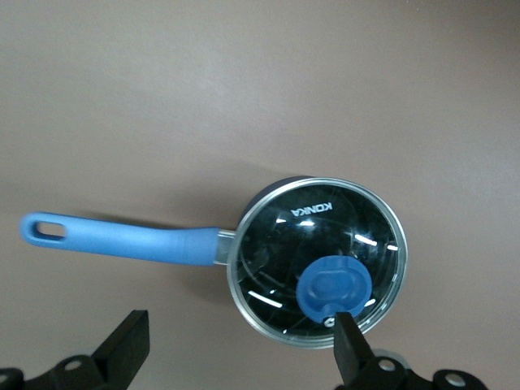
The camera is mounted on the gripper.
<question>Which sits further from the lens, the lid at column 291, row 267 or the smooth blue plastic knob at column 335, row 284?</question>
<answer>the lid</answer>
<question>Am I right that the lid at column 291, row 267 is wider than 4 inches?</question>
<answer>yes</answer>
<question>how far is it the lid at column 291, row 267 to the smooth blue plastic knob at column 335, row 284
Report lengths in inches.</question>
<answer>1.9 inches</answer>
